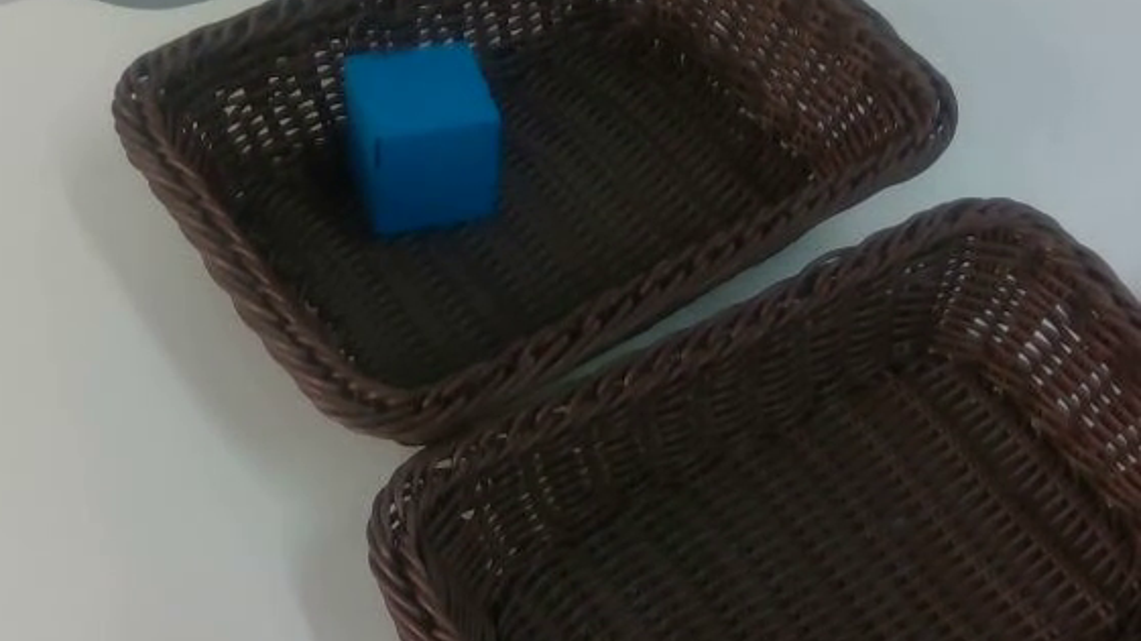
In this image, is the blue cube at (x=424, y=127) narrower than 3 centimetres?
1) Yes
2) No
2)
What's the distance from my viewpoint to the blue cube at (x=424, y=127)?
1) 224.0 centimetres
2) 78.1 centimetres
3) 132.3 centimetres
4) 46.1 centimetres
4)
